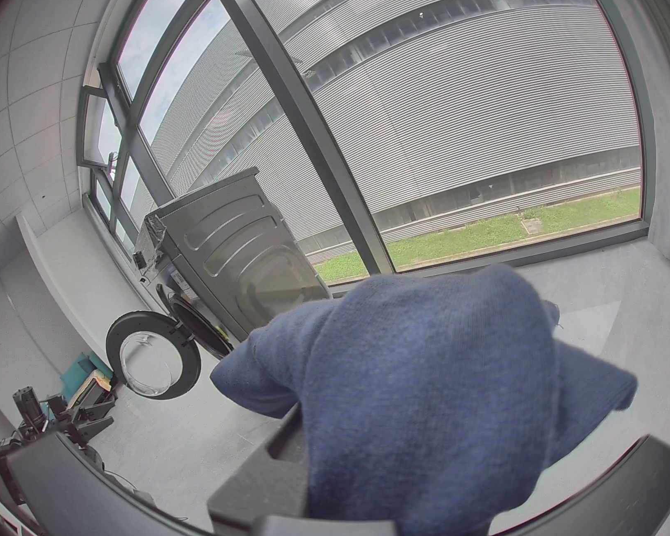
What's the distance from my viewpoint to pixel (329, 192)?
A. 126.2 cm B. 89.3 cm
B
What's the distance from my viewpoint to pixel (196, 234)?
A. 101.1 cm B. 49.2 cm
B
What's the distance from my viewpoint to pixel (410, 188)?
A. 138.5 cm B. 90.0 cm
B
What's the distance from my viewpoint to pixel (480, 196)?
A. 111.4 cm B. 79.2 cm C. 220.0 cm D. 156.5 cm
B
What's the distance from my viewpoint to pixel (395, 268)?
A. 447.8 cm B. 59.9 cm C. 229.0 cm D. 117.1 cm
D
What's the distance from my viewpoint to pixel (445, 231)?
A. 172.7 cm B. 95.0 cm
B
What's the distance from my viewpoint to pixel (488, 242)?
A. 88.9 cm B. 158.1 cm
A
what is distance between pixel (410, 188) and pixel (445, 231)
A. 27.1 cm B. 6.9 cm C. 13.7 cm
A
